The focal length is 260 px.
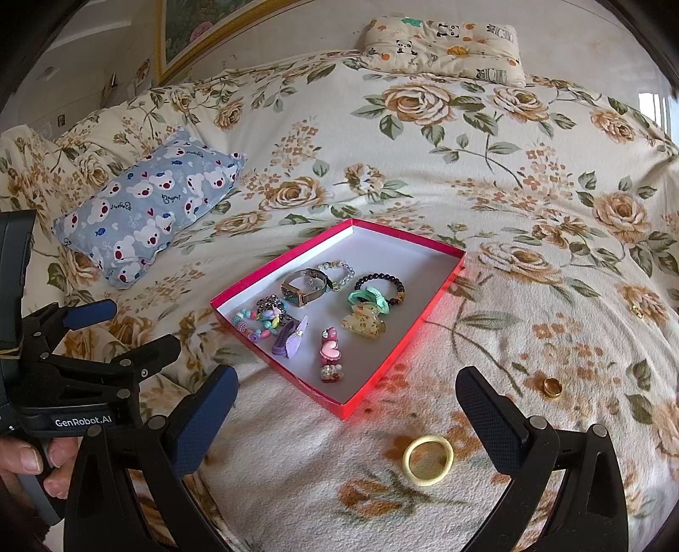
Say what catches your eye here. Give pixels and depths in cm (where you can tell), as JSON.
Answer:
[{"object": "flowered bed", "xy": [488, 178], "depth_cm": 48.5}, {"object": "dark bead bracelet", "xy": [382, 282]}, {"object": "gold ring", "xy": [552, 386]}, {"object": "yellow hair ring", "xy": [427, 460]}, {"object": "watch", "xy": [303, 288]}, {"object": "purple hair tie", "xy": [290, 339]}]

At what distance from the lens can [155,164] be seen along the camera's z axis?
51.8cm

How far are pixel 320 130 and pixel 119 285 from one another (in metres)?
0.622

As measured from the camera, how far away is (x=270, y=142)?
64.3 cm

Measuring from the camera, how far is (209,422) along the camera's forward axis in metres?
0.075

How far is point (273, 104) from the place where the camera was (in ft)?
1.977

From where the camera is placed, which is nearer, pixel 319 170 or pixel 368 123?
pixel 368 123

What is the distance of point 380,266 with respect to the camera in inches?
14.77

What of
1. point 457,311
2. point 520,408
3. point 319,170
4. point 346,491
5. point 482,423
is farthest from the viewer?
point 319,170

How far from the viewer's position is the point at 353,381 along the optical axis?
22.5 cm

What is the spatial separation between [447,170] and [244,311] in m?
0.513

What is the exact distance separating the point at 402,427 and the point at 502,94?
2.306 ft

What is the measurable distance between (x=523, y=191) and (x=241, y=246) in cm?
62.8

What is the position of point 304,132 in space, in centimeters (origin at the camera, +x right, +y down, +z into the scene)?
(-10.6, -41.7, 59.3)

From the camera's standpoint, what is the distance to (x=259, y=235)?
522 millimetres

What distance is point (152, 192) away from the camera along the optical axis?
1.637 ft

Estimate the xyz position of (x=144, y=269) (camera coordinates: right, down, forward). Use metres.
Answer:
(-0.485, -0.052, 0.495)

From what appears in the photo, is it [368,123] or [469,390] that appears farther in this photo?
[368,123]
